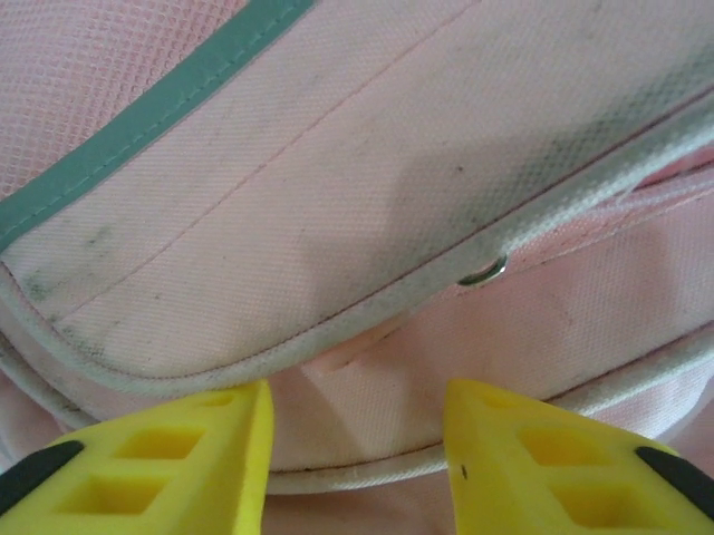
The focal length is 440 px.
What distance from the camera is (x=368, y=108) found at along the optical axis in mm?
78

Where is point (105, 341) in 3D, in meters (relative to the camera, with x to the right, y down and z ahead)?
(-0.052, 0.016, 0.090)

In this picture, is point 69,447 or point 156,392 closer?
point 69,447

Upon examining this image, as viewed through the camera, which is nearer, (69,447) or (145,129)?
(69,447)

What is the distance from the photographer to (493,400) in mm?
79

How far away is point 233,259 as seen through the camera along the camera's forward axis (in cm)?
8.4

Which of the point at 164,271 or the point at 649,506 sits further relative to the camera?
the point at 164,271

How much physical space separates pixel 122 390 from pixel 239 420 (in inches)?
1.30

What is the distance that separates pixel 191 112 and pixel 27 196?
4.1 centimetres

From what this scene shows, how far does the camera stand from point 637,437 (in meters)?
0.067

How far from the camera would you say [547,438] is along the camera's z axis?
0.233ft

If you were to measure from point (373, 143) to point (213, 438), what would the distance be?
5.5cm

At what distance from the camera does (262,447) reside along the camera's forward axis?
84mm

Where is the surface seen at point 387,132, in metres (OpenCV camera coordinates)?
(0.006, -0.023, 0.076)

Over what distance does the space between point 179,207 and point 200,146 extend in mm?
13

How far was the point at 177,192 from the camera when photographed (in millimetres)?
87

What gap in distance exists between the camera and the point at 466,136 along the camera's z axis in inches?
2.86
